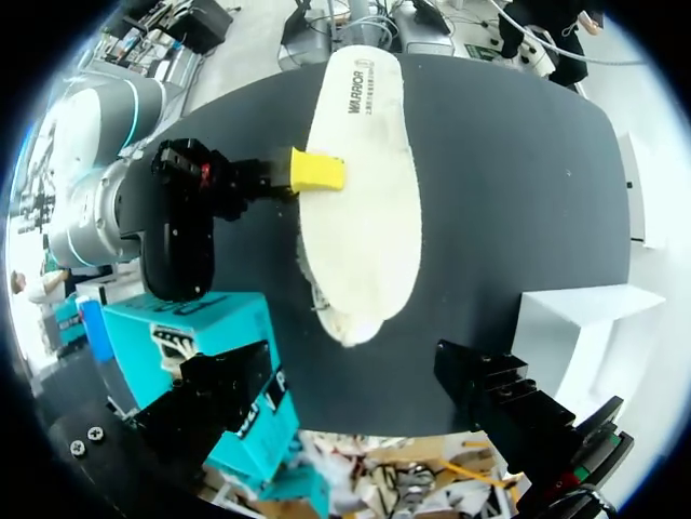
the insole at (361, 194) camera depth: 15.0 centimetres
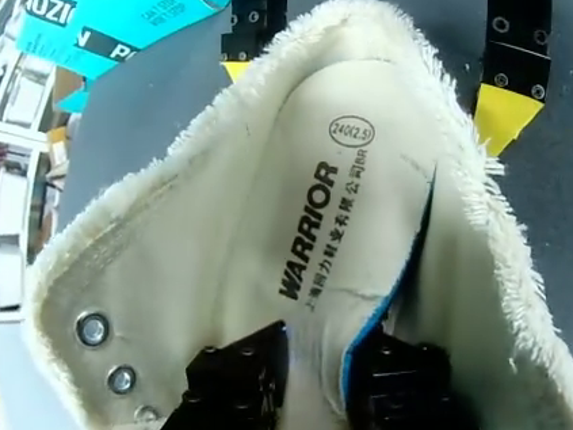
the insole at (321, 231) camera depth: 9.7 centimetres
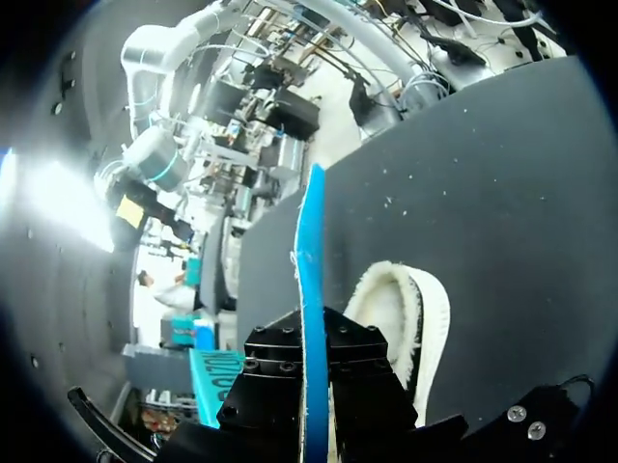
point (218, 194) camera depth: 356.4 centimetres
